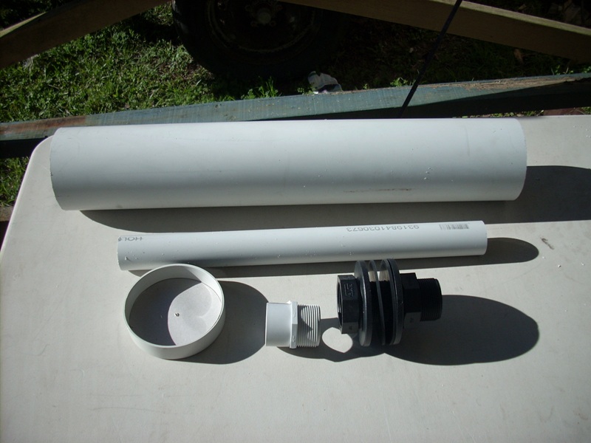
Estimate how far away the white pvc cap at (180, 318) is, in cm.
72.7
